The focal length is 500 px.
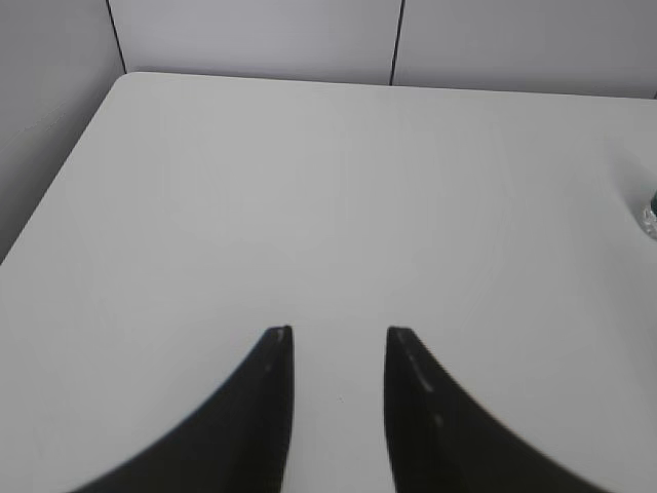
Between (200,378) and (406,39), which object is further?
(406,39)

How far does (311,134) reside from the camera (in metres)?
0.59

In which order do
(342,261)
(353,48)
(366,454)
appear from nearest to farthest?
(366,454) < (342,261) < (353,48)

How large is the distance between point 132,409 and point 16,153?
0.965 feet

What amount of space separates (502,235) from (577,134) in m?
0.24

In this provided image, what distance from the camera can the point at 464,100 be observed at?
0.68 metres

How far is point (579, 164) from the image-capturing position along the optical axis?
59.3 centimetres

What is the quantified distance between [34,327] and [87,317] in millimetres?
36

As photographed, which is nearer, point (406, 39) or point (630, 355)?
point (630, 355)

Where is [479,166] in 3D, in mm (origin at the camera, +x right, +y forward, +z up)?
(168, 573, 74)

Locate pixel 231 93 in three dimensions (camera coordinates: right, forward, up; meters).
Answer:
(-0.127, 0.643, 0.176)

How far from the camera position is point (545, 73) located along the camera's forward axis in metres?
0.69

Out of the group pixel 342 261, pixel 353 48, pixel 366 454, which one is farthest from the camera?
pixel 353 48

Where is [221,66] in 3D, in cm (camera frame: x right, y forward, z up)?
(-14.4, 66.2, 21.7)

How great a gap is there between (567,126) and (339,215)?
35.5 cm

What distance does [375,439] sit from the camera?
33.6 cm

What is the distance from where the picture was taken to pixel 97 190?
49.0 centimetres

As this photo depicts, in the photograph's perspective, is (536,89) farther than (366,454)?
Yes

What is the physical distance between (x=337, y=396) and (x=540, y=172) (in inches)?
14.59

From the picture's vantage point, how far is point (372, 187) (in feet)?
1.74

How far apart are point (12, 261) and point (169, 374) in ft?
0.58

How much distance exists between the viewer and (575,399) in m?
0.37

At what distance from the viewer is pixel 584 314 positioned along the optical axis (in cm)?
43.0
